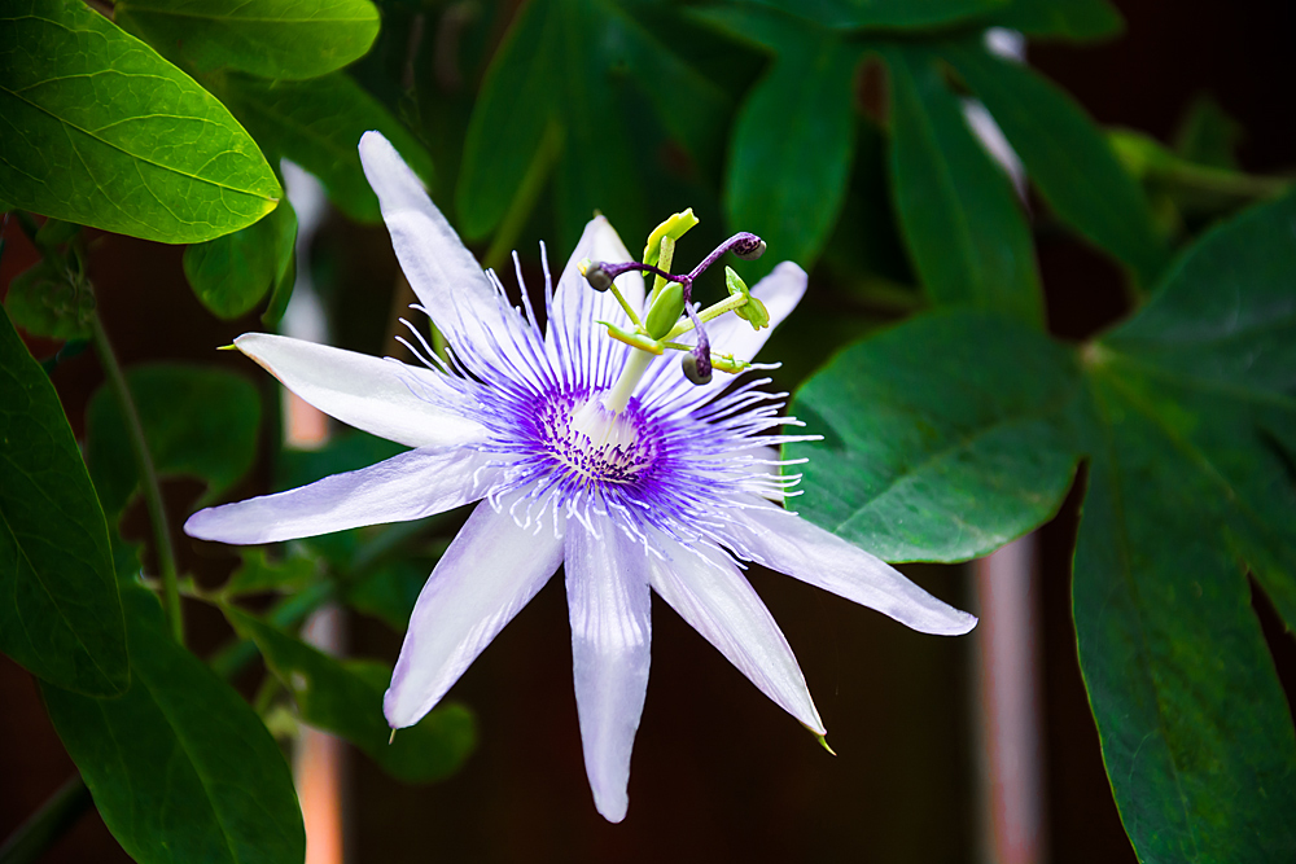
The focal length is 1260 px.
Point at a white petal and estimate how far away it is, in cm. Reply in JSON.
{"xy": [608, 653], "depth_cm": 13.6}
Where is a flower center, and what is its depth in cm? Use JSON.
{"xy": [596, 442], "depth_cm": 15.5}
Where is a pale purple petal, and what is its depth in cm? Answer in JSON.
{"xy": [350, 500], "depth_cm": 13.4}
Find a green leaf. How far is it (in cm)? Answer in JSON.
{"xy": [940, 438], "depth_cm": 18.3}
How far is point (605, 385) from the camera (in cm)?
15.8
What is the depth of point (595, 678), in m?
0.134
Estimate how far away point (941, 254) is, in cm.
23.0
